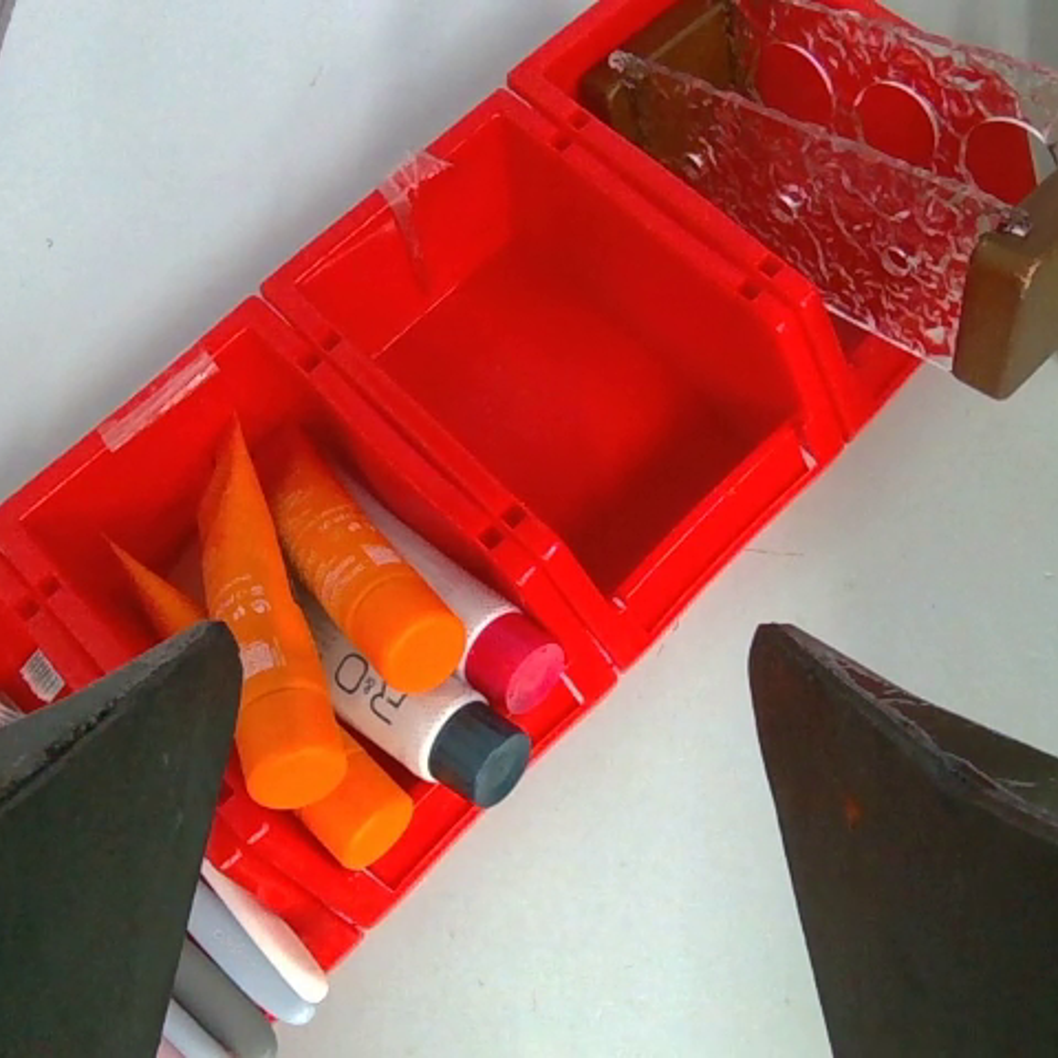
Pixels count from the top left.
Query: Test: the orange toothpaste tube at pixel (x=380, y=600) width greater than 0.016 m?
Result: Yes
